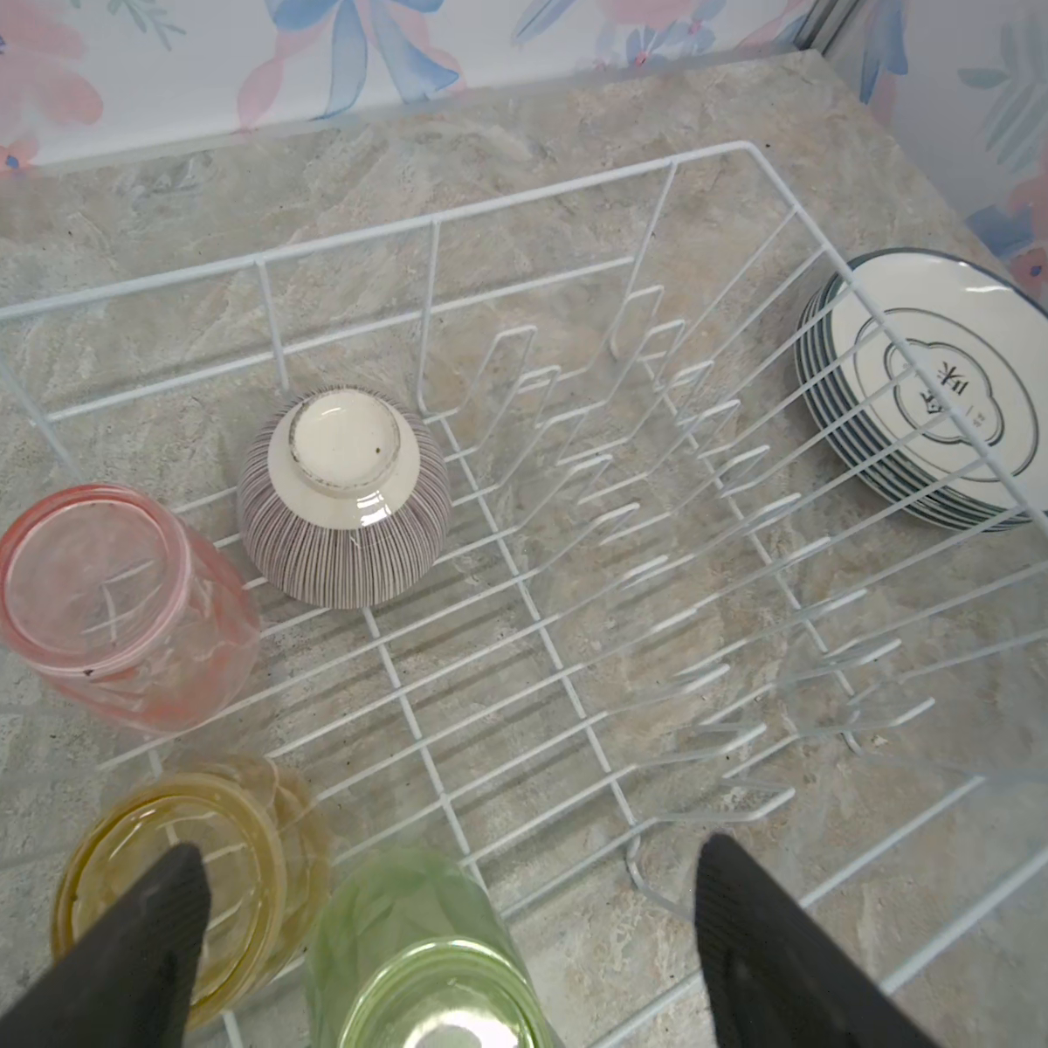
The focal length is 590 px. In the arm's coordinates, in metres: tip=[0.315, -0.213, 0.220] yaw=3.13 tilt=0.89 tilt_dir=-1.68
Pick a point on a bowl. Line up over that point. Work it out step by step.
Bowl: pixel (346, 507)
Where the gripper would land: (382, 841)
Gap right in the picture: about -0.022 m
Gap up in the picture: about 0.127 m
Picture right, in the arm's axes = (cos(yaw), sin(yaw)) = (cos(3.13), sin(3.13)) = (-1.000, 0.012)
Picture up, in the arm's axes = (-sin(yaw), cos(yaw)) = (-0.012, -1.000)
Move = gap right * picture right + gap up * picture up = -0.022 * (-1.000, 0.012) + 0.127 * (-0.012, -1.000) = (0.020, -0.127) m
Goal = tip + move = (0.315, -0.213) + (0.020, -0.127) = (0.335, -0.340) m
Length of the move = sqrt(0.020^2 + (-0.127)^2) = 0.129 m
Lined up before moving (within 0.02 m)? 0.129 >= 0.02, so no
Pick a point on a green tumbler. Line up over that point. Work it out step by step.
Green tumbler: pixel (416, 966)
Where the gripper would land: (382, 841)
Gap right in the picture: about 0.006 m
Gap up in the picture: about -0.028 m
Picture right, in the arm's axes = (cos(yaw), sin(yaw)) = (cos(3.13), sin(3.13)) = (-1.000, 0.012)
Picture up, in the arm's axes = (-sin(yaw), cos(yaw)) = (-0.012, -1.000)
Move = gap right * picture right + gap up * picture up = 0.006 * (-1.000, 0.012) + (-0.028) * (-0.012, -1.000) = (-0.006, 0.028) m
Goal = tip + move = (0.315, -0.213) + (-0.006, 0.028) = (0.309, -0.185) m
Length of the move = sqrt((-0.006)^2 + 0.028^2) = 0.029 m
Lined up before moving (within 0.02 m)? 0.029 >= 0.02, so no
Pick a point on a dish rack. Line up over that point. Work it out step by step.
Dish rack: pixel (690, 645)
Where the gripper would land: (382, 841)
Gap right in the picture: about 0.177 m
Gap up in the picture: about 0.093 m
Picture right, in the arm's axes = (cos(yaw), sin(yaw)) = (cos(3.13), sin(3.13)) = (-1.000, 0.012)
Picture up, in the arm's axes = (-sin(yaw), cos(yaw)) = (-0.012, -1.000)
Move = gap right * picture right + gap up * picture up = 0.177 * (-1.000, 0.012) + 0.093 * (-0.012, -1.000) = (-0.178, -0.091) m
Goal = tip + move = (0.315, -0.213) + (-0.178, -0.091) = (0.137, -0.304) m
Length of the move = sqrt((-0.178)^2 + (-0.091)^2) = 0.200 m
Lined up before moving (within 0.02 m)? 0.200 >= 0.02, so no
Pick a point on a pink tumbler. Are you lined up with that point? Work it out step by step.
Pink tumbler: pixel (119, 602)
Where the gripper would land: (382, 841)
Gap right in the picture: about -0.095 m
Gap up in the picture: about 0.071 m
Picture right, in the arm's axes = (cos(yaw), sin(yaw)) = (cos(3.13), sin(3.13)) = (-1.000, 0.012)
Picture up, in the arm's axes = (-sin(yaw), cos(yaw)) = (-0.012, -1.000)
Move = gap right * picture right + gap up * picture up = -0.095 * (-1.000, 0.012) + 0.071 * (-0.012, -1.000) = (0.094, -0.072) m
Goal = tip + move = (0.315, -0.213) + (0.094, -0.072) = (0.409, -0.285) m
Length of the move = sqrt(0.094^2 + (-0.072)^2) = 0.118 m
Lined up (within 0.02 m)? 0.118 >= 0.02, so no
